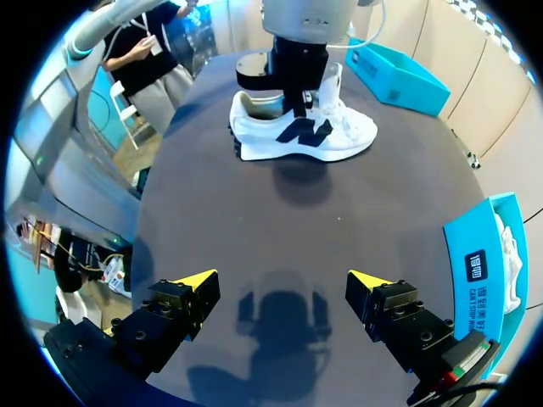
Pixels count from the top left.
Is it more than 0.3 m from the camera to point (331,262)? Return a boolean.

false

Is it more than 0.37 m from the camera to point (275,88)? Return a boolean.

false

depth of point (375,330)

0.063 m

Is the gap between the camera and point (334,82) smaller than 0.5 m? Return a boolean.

true

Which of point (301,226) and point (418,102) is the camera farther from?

point (418,102)

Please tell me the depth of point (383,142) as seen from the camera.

0.355 m

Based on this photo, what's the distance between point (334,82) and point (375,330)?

0.290 m

